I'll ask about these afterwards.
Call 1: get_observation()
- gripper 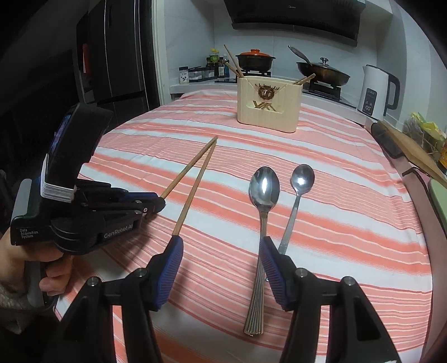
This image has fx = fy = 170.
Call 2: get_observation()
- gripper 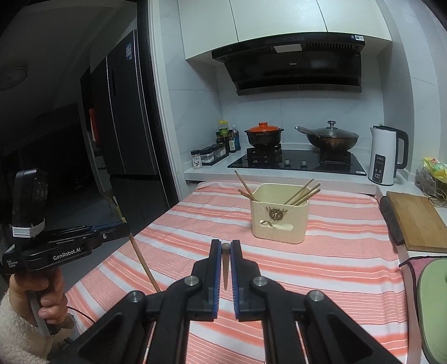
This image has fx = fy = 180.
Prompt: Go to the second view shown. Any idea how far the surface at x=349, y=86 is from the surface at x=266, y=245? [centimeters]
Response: 114.3

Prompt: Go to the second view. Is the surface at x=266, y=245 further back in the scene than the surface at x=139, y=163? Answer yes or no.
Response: no

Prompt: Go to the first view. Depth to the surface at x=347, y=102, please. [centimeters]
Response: 62.1

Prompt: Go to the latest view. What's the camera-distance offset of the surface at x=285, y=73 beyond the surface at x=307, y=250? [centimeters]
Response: 53.5

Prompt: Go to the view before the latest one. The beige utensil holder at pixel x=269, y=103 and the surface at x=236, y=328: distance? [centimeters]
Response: 42.1

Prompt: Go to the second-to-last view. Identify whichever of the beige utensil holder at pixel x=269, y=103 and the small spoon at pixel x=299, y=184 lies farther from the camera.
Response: beige utensil holder

